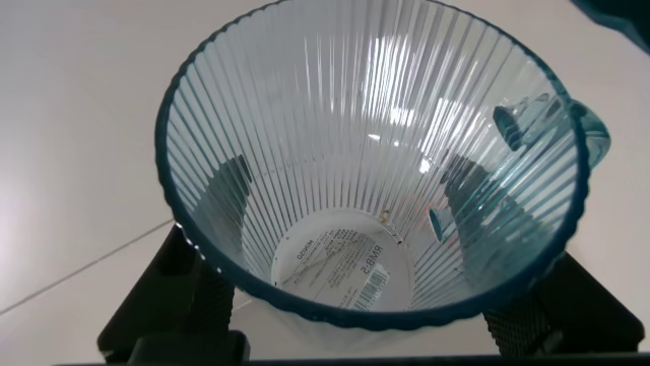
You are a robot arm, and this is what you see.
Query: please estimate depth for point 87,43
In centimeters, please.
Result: 32.0
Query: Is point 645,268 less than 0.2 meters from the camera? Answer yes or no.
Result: No.
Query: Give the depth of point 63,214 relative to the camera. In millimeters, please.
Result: 307
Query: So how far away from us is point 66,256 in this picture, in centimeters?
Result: 30.6
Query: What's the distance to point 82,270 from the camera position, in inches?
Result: 12.1
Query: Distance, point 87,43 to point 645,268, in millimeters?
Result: 554
